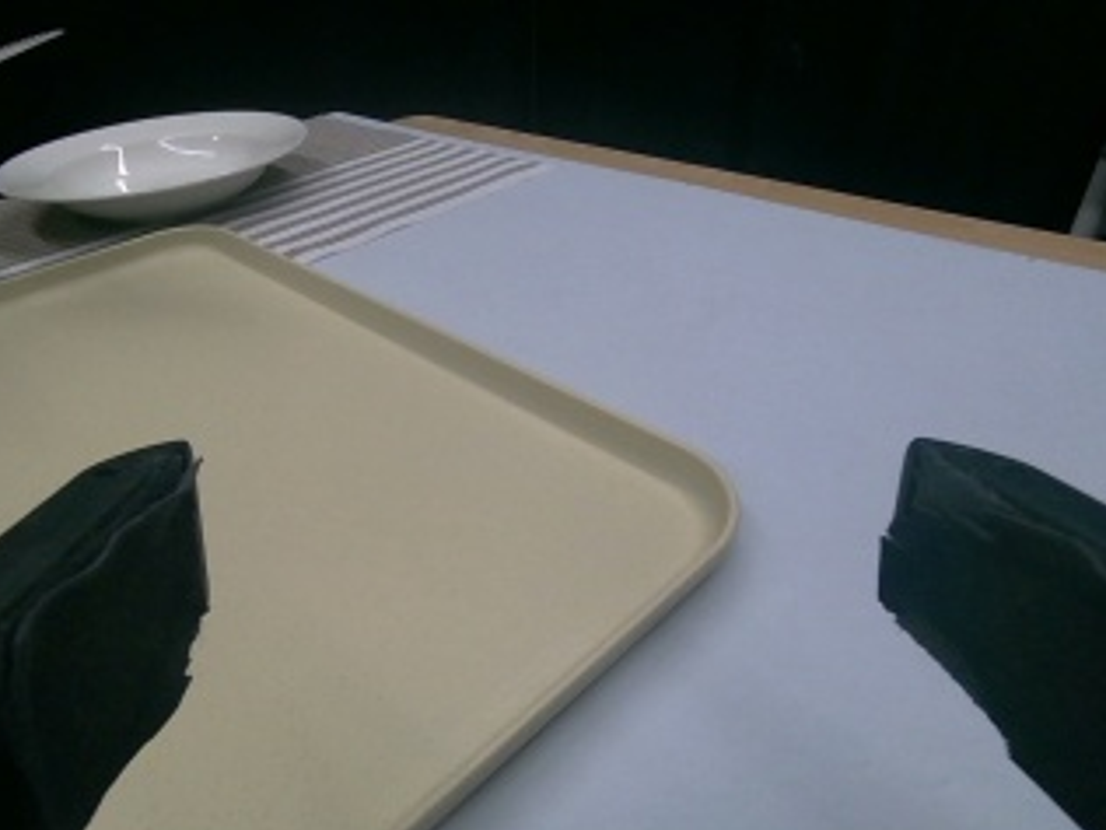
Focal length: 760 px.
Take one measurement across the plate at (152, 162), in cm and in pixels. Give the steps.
Physical size ≈ 19.1 cm
Edge pixels: (4, 197), (304, 143)
Size in pixels = √((304 - 4)² + (197 - 143)²) = 305 px
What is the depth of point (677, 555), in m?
0.223
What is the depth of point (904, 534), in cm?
8.6
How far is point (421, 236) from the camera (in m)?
0.447
